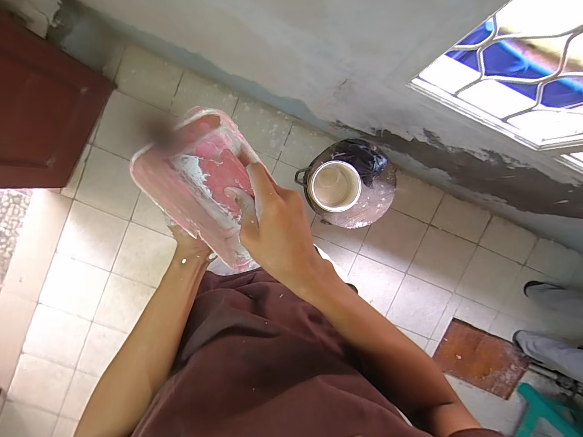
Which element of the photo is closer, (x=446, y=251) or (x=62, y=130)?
(x=62, y=130)

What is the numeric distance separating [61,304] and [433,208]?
6.924 ft

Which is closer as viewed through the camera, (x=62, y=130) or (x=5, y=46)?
(x=5, y=46)

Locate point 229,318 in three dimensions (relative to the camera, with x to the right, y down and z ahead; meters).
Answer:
(-0.084, 0.135, 0.370)

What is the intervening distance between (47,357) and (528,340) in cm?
266.5

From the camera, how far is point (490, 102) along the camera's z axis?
709 mm

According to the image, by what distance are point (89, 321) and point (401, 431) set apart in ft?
5.98

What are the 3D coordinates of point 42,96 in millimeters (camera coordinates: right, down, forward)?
(-1004, -492, 1101)

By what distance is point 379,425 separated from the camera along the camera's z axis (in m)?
0.22

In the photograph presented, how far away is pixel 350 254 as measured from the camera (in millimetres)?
1519

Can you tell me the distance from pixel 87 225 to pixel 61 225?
0.413 ft

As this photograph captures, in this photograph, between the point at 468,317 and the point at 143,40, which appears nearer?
the point at 143,40

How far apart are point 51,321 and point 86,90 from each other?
4.050 feet

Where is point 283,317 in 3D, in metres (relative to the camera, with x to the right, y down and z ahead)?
(-0.010, 0.134, 0.370)

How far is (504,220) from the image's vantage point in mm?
1491

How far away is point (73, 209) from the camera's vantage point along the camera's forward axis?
4.693 ft

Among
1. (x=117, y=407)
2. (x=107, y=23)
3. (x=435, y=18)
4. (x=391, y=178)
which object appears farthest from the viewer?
(x=107, y=23)

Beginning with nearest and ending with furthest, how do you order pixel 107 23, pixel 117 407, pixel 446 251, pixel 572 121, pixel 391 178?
1. pixel 117 407
2. pixel 572 121
3. pixel 391 178
4. pixel 107 23
5. pixel 446 251

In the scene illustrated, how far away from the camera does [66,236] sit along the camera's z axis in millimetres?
1441

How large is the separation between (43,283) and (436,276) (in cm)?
214.8

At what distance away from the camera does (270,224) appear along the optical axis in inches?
10.71

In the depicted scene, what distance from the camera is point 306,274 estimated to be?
288mm

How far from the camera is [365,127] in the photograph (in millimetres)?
1085
